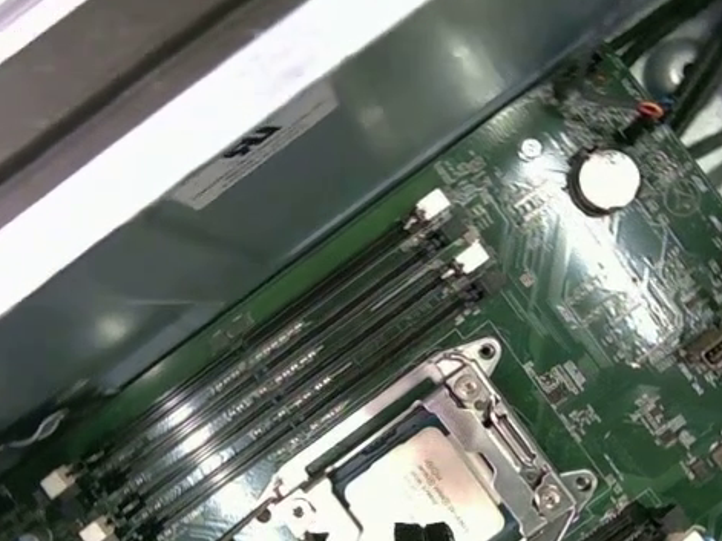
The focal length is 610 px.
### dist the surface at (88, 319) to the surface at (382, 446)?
109 mm

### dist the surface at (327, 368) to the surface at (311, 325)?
15 mm

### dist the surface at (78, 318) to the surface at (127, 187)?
72 mm

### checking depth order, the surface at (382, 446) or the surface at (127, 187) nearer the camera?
The surface at (127, 187)

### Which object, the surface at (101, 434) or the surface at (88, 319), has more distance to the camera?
The surface at (101, 434)

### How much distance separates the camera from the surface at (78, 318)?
120 mm

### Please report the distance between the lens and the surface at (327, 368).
203 mm

